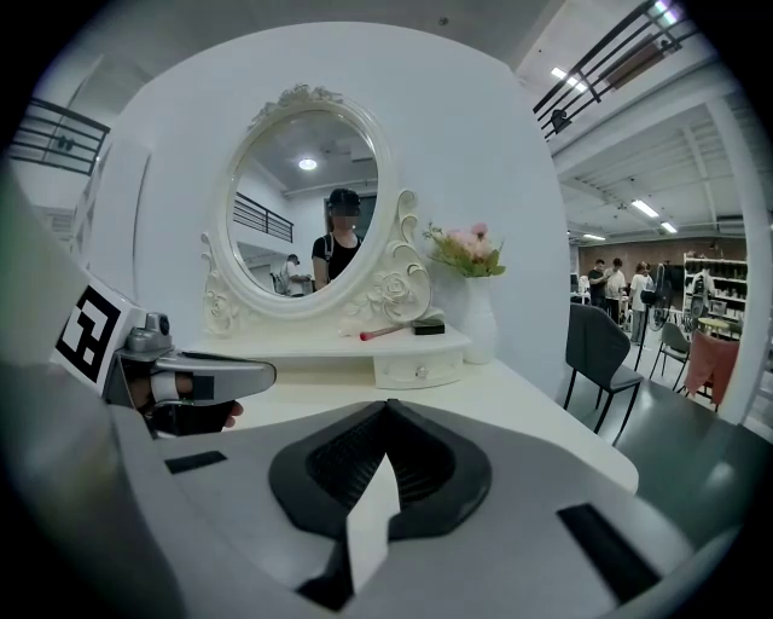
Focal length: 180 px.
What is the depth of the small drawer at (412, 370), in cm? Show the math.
True size ≈ 16.7 cm
Opposite edges: (374, 374), (461, 367)
Size in pixels = √((461 − 374)² + (374 − 367)²) = 87 px
Depth = focal length × true size / size in pixels = 180 × 16.7 / 87 = 34.6 cm
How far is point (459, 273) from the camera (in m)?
0.456
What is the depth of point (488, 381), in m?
0.318
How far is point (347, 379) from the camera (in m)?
0.383
